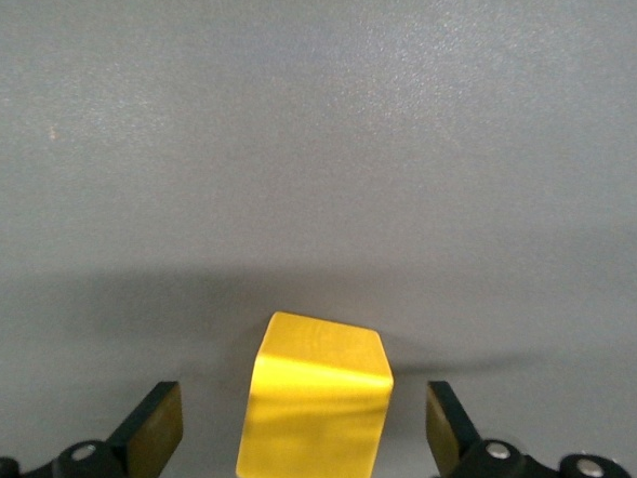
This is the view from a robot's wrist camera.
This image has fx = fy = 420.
true distance the point at (187, 103) to the point at (479, 265) - 0.149 meters
Distance (the point at (219, 89), the point at (600, 97)) - 0.167 meters
the point at (187, 103) z-depth - 0.182 meters
point-to-point distance the point at (0, 172)–the point at (634, 108) - 0.281 meters
